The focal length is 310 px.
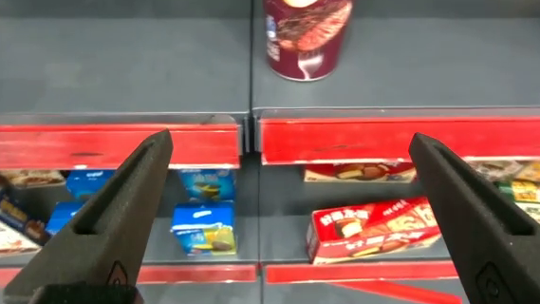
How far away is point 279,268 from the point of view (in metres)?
0.55

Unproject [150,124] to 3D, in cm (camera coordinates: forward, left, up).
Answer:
(24.5, 9.5, 2.1)

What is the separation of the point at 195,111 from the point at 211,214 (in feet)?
0.85

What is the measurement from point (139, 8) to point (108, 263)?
1.078ft

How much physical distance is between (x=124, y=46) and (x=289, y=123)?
0.18 metres

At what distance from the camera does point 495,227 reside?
0.08m

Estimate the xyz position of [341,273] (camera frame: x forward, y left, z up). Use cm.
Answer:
(56.0, -12.9, -21.9)

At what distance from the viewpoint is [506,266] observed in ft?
0.24

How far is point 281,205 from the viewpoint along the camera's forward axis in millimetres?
602

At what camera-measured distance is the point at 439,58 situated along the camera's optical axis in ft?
0.94

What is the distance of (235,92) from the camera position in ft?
0.85

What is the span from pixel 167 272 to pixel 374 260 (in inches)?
14.45

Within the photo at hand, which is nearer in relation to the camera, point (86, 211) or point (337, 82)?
point (86, 211)

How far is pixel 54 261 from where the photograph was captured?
0.220 ft

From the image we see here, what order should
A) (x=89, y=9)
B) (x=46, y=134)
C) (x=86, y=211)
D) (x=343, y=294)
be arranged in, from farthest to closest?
1. (x=343, y=294)
2. (x=89, y=9)
3. (x=46, y=134)
4. (x=86, y=211)

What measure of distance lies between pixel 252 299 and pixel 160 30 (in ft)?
2.13

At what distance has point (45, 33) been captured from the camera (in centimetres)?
30.3

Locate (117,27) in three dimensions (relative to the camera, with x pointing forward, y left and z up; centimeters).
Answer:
(31.0, 15.4, 12.6)

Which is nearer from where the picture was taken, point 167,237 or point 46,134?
point 46,134

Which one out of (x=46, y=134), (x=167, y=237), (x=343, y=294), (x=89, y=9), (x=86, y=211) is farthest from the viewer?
(x=343, y=294)

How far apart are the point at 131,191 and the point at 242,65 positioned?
212 millimetres

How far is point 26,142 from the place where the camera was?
9.67 inches

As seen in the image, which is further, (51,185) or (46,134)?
(51,185)
